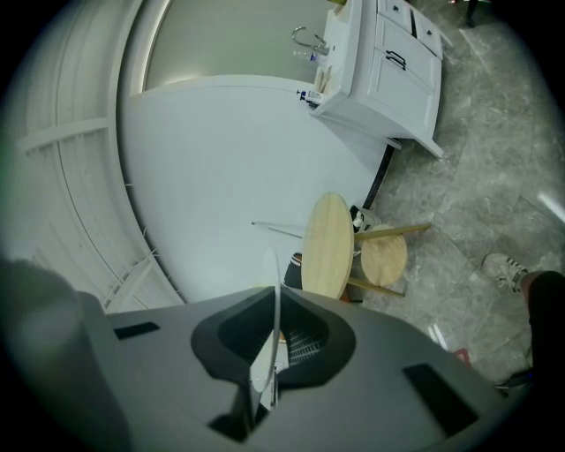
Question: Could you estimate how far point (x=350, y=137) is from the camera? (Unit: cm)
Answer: approx. 85.4 centimeters

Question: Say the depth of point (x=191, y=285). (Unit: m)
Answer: approx. 2.028 meters

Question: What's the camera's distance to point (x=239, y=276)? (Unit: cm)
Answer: approx. 178.0 centimeters

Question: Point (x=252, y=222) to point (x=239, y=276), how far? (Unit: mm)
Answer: approx. 962 millimeters

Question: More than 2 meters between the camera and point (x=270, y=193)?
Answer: no

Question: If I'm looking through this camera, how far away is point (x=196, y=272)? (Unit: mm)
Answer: approx. 1786 millimeters

